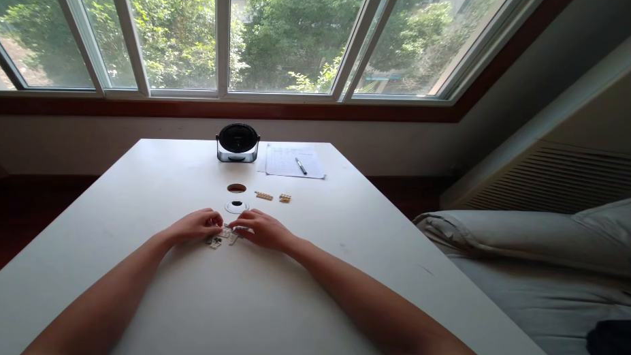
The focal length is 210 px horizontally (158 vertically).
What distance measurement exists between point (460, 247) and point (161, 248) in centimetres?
126.0

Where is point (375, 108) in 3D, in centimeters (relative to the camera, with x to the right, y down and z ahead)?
(37.7, -64.0, 175.5)

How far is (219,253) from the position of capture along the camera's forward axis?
16.18 inches

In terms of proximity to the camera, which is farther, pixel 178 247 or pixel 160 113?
pixel 160 113

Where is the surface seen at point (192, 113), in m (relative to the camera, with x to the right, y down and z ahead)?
(-0.922, -0.678, 1.449)

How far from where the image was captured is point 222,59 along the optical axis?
3.393 ft

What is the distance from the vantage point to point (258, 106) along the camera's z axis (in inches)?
61.22

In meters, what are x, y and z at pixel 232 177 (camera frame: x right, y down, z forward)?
(-0.272, 0.001, 0.683)

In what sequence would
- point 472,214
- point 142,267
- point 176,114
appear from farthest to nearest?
1. point 176,114
2. point 472,214
3. point 142,267

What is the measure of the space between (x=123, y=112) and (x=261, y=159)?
125.5 cm

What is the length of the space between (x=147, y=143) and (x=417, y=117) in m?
1.905

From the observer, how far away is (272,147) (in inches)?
37.75

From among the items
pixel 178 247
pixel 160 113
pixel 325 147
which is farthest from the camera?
pixel 160 113

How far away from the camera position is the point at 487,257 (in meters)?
1.227

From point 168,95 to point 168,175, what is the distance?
0.912 m

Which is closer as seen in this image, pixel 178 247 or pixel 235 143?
pixel 178 247

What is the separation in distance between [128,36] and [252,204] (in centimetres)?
125.9

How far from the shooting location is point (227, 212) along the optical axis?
0.522 metres

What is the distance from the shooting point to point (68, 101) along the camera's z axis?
0.921 metres

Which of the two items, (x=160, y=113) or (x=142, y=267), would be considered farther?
(x=160, y=113)

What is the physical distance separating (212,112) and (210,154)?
0.946 meters

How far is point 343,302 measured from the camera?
370 mm

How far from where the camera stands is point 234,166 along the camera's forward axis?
755mm
